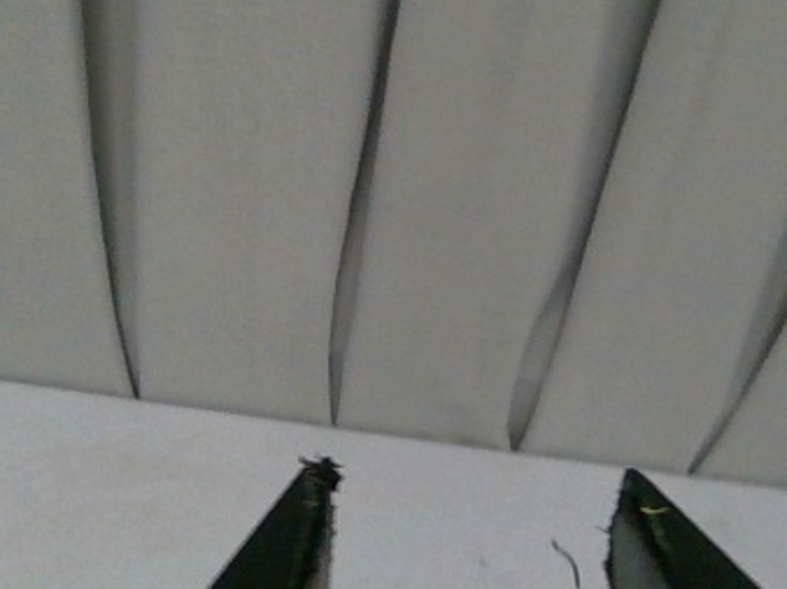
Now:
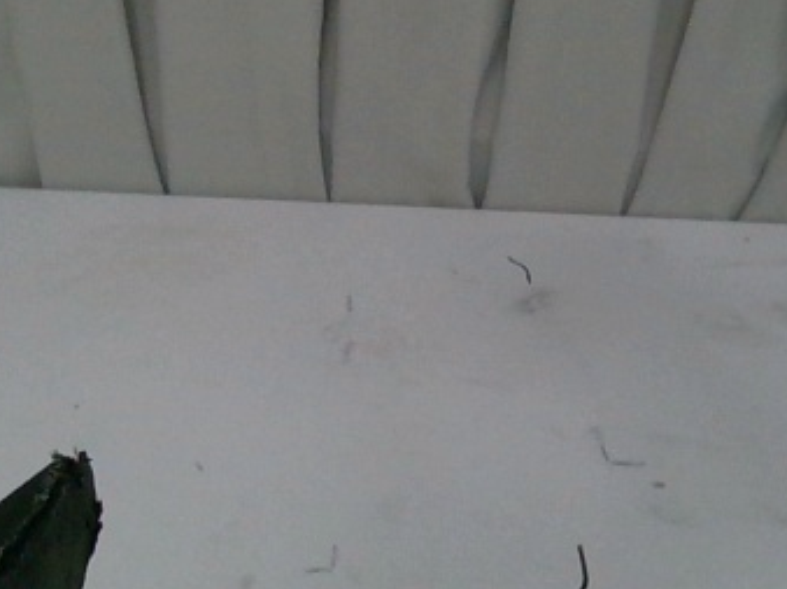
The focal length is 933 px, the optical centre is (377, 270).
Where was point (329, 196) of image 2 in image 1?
[334, 419]
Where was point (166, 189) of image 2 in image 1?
[135, 392]
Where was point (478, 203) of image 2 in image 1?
[515, 445]
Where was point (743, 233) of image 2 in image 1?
out of view
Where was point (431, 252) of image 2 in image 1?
[455, 524]
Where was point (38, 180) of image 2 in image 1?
out of view
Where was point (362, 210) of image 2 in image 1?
[372, 444]
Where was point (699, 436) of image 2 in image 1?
out of view
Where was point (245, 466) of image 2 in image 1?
out of view
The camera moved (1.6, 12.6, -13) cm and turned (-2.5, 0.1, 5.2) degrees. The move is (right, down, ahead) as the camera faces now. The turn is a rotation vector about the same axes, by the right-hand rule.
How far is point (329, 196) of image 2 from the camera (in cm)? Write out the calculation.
Same point in image 1: (334, 419)
Lens distortion: small
With the camera's turn undone = (334, 419) rotated by (2.5, -0.1, -5.2) degrees = (344, 381)
Shift in y = 381 - 196 = 185 px
Pixels from centre = 381 - 270 = 111 px
Depth = (focal length * move down - pixels from centre * move ahead) / shift = (933 * 12.6 - 111 * (-13)) / 185 = (11755.8 - (-1443)) / 185 = 13198.8 / 185 = 71.3 cm
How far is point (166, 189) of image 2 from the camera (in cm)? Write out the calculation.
Same point in image 1: (135, 392)
Lens distortion: small
With the camera's turn undone = (135, 392) rotated by (2.5, -0.1, -5.2) degrees = (145, 372)
Shift in y = 372 - 189 = 183 px
Pixels from centre = 372 - 270 = 102 px
Depth = (focal length * move down - pixels from centre * move ahead) / shift = (933 * 12.6 - 102 * (-13)) / 183 = (11755.8 - (-1326)) / 183 = 13081.8 / 183 = 71.5 cm
